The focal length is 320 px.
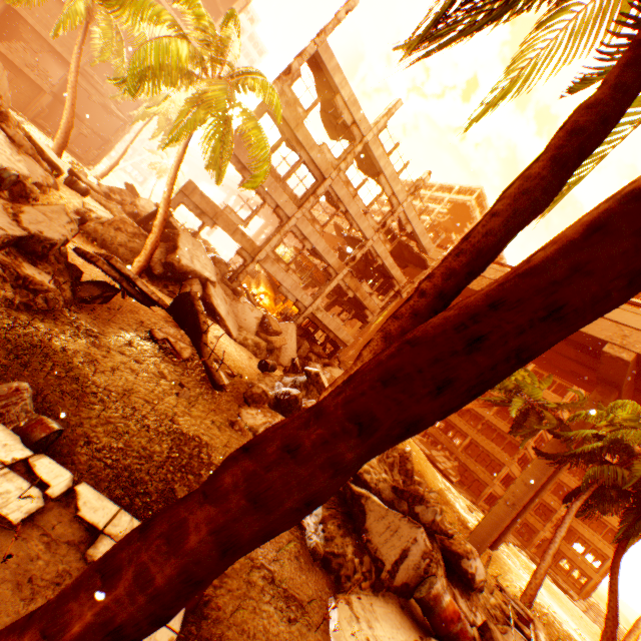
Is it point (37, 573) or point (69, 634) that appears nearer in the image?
point (69, 634)

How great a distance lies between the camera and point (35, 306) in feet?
21.5

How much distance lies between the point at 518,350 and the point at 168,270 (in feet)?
45.6

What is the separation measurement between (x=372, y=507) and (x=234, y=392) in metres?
5.40

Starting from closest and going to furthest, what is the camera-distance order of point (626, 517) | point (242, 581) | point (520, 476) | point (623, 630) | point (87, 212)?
point (242, 581) → point (87, 212) → point (626, 517) → point (520, 476) → point (623, 630)

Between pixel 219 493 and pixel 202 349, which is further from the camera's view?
pixel 202 349

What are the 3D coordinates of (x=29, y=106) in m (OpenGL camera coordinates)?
(-24.33, 17.88, -26.80)

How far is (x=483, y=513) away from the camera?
111ft

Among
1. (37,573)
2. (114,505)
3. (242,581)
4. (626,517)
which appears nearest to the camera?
(37,573)

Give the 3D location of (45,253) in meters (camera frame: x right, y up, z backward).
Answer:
(-6.19, 1.50, -7.21)

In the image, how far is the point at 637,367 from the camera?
23.0 m

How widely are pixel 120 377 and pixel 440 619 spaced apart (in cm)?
717

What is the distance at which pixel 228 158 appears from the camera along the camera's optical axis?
38.4ft

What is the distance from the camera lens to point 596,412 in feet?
54.0

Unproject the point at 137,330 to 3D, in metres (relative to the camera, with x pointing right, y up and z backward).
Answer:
(-4.96, -0.26, -8.70)

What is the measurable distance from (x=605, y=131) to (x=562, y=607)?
3602cm

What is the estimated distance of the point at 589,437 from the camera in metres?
18.0

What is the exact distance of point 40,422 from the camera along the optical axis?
386cm

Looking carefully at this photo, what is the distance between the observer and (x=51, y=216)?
763cm

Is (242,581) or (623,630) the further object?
(623,630)

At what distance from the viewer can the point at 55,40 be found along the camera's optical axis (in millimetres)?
26141

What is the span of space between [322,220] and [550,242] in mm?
57286

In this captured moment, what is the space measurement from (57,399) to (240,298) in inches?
548
